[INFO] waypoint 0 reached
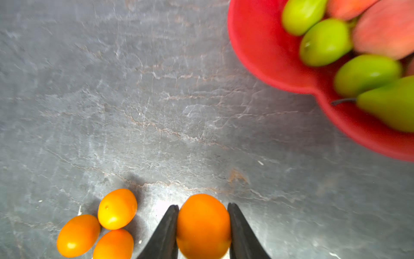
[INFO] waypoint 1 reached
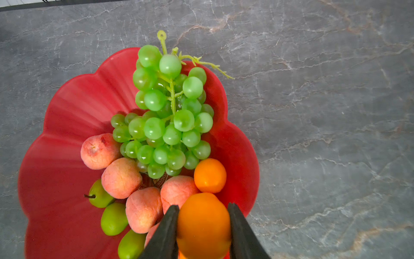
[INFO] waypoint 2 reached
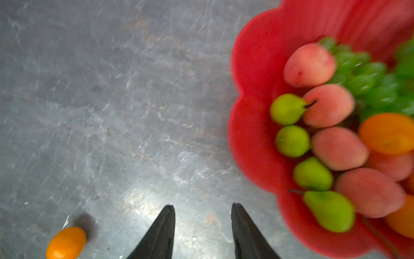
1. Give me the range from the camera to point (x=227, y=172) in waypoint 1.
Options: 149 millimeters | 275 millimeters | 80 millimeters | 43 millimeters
149 millimeters
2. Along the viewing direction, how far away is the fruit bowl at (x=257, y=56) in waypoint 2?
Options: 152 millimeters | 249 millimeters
152 millimeters
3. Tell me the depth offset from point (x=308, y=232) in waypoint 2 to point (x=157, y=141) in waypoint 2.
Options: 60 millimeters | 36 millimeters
60 millimeters
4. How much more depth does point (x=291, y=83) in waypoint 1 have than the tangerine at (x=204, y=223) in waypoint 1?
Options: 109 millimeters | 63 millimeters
109 millimeters
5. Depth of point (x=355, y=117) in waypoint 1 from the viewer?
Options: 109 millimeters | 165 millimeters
165 millimeters
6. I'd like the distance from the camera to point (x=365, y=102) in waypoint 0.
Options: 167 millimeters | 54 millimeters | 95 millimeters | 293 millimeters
95 millimeters
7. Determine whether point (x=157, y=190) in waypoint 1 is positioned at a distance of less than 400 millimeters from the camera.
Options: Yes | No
Yes
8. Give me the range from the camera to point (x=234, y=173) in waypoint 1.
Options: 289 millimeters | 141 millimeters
141 millimeters
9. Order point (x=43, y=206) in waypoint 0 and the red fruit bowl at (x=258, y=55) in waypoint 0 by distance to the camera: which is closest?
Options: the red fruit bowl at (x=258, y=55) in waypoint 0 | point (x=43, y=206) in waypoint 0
the red fruit bowl at (x=258, y=55) in waypoint 0
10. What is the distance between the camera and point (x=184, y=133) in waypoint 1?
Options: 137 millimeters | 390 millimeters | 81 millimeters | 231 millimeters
137 millimeters
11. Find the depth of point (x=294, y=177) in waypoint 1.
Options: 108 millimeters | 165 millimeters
165 millimeters
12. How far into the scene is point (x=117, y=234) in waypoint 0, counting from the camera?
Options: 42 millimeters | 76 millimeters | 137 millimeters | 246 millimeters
137 millimeters
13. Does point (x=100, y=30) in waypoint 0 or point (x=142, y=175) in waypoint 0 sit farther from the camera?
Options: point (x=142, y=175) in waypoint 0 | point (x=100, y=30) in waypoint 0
point (x=100, y=30) in waypoint 0
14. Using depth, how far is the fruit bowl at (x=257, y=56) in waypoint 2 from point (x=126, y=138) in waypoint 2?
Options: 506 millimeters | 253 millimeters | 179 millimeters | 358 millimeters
179 millimeters
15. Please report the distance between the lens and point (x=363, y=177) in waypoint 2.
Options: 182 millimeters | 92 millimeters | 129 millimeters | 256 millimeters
129 millimeters
